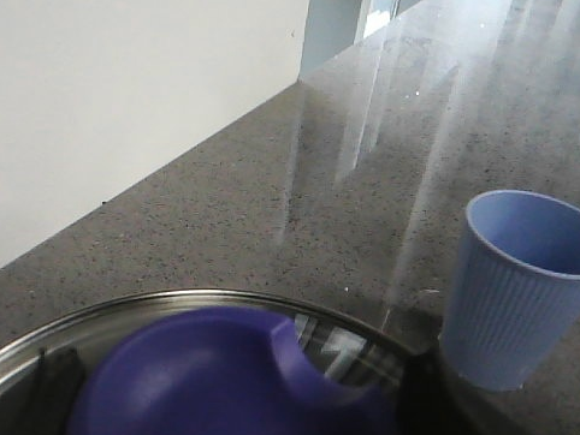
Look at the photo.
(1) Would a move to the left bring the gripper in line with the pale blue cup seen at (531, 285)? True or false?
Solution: false
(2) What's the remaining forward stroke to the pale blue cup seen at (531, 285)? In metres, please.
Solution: Estimated 0.191 m.
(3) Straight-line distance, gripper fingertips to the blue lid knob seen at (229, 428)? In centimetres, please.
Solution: 0.7 cm, roughly.
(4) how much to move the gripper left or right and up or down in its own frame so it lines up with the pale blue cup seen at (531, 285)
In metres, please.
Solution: Shift 0.156 m to the right and 0.072 m down.
